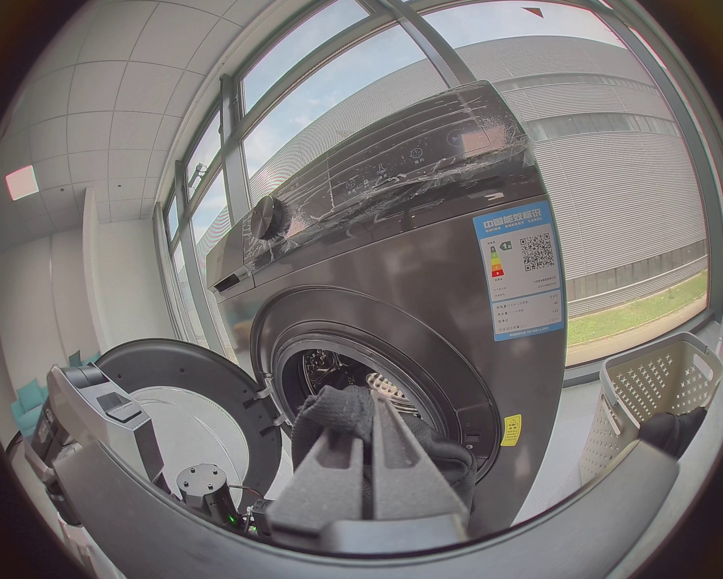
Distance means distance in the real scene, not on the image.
The straight-line distance between the spot at pixel (453, 267) and the spot at pixel (479, 312) is 0.05 meters.
The straight-line distance between the spot at pixel (415, 348) and the spot at pixel (246, 271) is 0.27 meters.
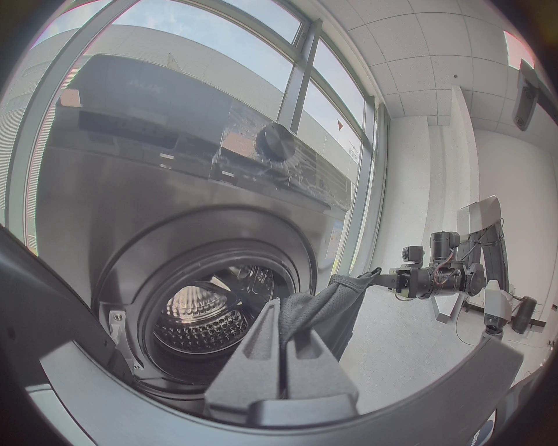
The straight-line distance between the spot at pixel (218, 161) and the spot at pixel (150, 288) is 0.17 meters.
The straight-line distance between the spot at pixel (157, 179) and the spot at pixel (386, 218) is 2.47 meters.
